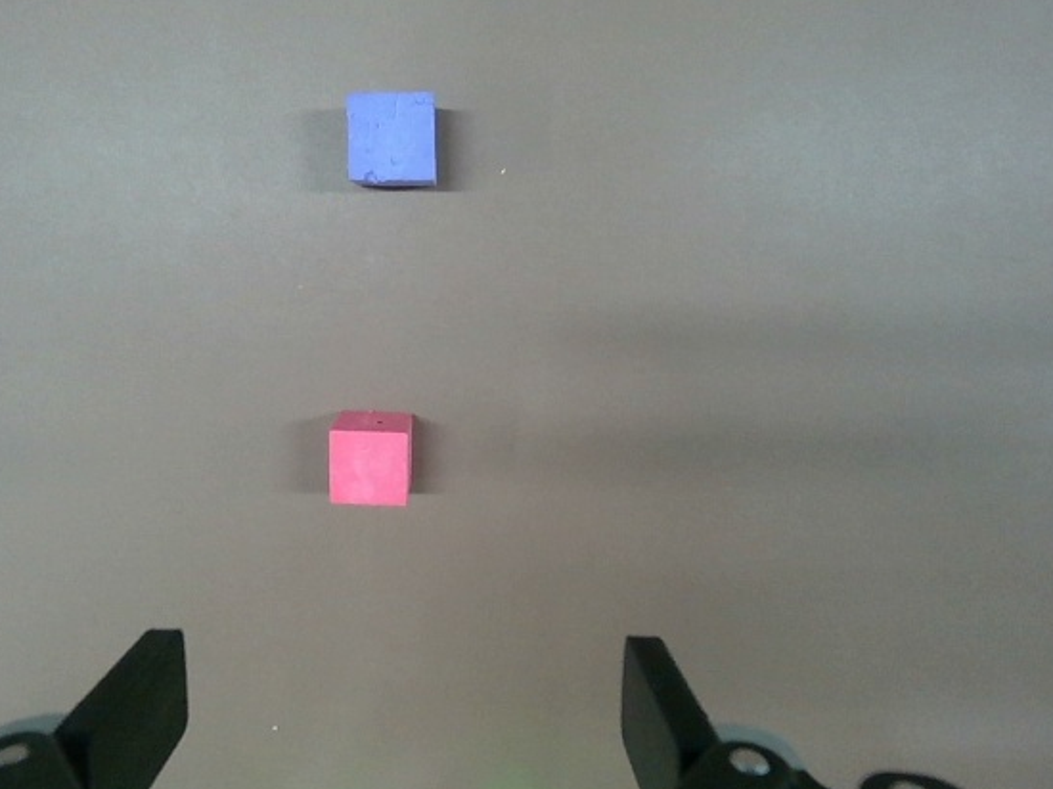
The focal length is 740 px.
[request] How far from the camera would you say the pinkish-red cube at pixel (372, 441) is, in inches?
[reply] 22.1 in.
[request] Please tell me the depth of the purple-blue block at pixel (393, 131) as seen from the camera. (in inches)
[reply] 20.3 in.
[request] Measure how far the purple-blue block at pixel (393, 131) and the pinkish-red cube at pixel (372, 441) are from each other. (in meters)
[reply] 0.224 m.
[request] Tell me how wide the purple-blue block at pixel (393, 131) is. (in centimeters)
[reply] 6.0 cm.
